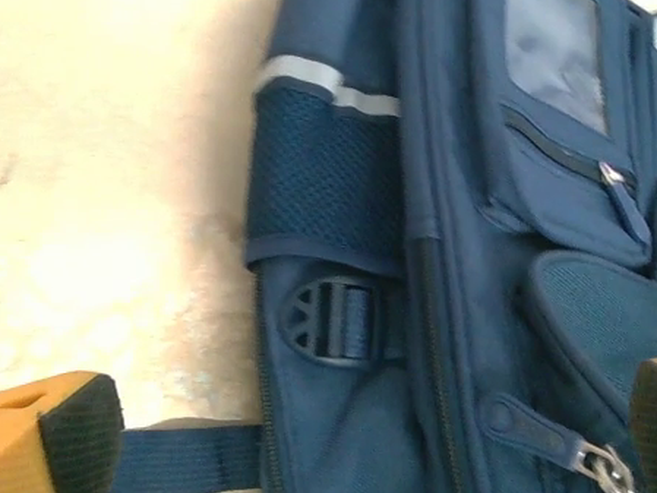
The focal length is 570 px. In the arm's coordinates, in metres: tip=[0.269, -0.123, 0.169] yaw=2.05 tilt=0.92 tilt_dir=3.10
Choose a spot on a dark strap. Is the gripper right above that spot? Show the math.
Dark strap: at (180, 461)
Where the gripper would land: (144, 370)
Gap right in the image ~ 0.016 m
Gap up in the image ~ -0.033 m
Image right, in the arm's axes = (cos(yaw), sin(yaw)) = (cos(2.05), sin(2.05)) = (-0.461, 0.887)
Image up, in the arm's axes = (-sin(yaw), cos(yaw)) = (-0.887, -0.461)
Move = gap right * image right + gap up * image up = 0.016 * (-0.461, 0.887) + (-0.033) * (-0.887, -0.461) = (0.022, 0.029) m
New position = tip + move = (0.269, -0.123) + (0.022, 0.029) = (0.291, -0.094) m
Distance to move = sqrt(0.022**2 + 0.029**2) = 0.036 m
Lined up (within 0.02 m)? 0.036 >= 0.02, so no
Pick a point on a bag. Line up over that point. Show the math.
Bag: at (487, 201)
Where the gripper would land: (144, 370)
Gap right in the image ~ 0.097 m
Gap up in the image ~ 0.062 m
Image right, in the arm's axes = (cos(yaw), sin(yaw)) = (cos(2.05), sin(2.05)) = (-0.461, 0.887)
Image up, in the arm's axes = (-sin(yaw), cos(yaw)) = (-0.887, -0.461)
Move = gap right * image right + gap up * image up = 0.097 * (-0.461, 0.887) + 0.062 * (-0.887, -0.461) = (-0.100, 0.057) m
New position = tip + move = (0.269, -0.123) + (-0.100, 0.057) = (0.169, -0.066) m
Distance to move = sqrt((-0.100)**2 + 0.057**2) = 0.115 m
Lined up before the move (within 0.02 m)? 0.115 >= 0.02, so no
